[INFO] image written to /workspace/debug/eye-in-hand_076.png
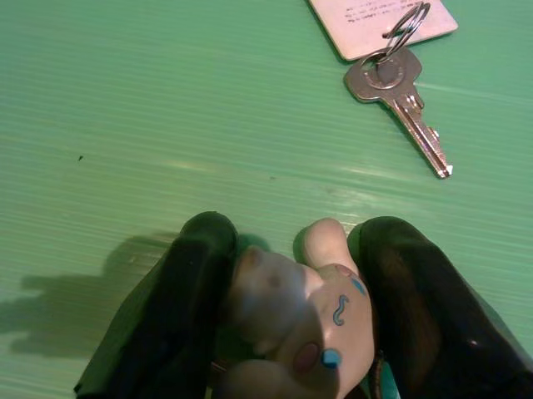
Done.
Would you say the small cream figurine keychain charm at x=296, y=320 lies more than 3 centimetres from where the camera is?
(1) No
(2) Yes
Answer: (2)
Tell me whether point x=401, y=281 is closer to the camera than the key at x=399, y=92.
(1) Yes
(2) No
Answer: (1)
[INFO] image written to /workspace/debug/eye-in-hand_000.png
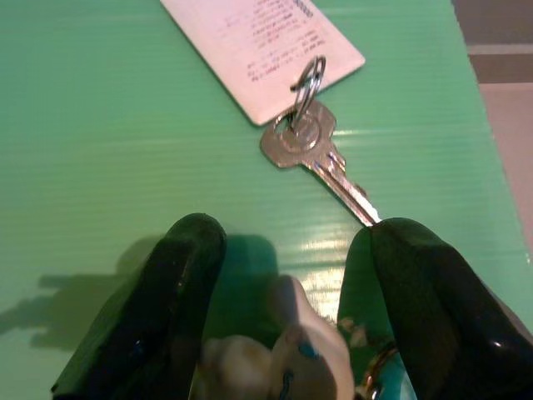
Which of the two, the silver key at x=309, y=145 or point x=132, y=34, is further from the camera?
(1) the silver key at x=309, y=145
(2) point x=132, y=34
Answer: (2)
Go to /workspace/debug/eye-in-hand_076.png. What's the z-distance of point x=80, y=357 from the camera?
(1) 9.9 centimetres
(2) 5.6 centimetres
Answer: (1)
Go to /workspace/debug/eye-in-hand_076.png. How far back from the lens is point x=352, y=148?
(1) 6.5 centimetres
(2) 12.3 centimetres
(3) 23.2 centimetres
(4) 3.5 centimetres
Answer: (2)
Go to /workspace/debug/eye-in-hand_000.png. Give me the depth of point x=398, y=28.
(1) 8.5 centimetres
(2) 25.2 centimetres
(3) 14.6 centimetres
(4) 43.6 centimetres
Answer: (3)
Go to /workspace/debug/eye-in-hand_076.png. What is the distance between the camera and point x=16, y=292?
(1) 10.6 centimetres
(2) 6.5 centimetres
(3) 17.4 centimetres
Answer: (1)
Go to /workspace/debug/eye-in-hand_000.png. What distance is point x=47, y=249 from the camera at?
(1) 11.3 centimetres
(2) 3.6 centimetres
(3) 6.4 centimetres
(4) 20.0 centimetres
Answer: (1)
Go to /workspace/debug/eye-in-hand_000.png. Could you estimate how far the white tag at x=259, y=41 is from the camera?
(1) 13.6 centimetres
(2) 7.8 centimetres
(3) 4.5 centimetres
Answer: (1)
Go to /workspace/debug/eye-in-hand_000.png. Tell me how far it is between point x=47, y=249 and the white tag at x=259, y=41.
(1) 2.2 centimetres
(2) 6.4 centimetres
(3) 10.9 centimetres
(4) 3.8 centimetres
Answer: (3)
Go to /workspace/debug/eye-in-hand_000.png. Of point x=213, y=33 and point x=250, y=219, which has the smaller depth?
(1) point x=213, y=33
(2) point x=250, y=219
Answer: (2)
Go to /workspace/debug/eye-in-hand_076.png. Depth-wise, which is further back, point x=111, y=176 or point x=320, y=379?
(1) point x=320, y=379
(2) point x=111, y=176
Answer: (2)
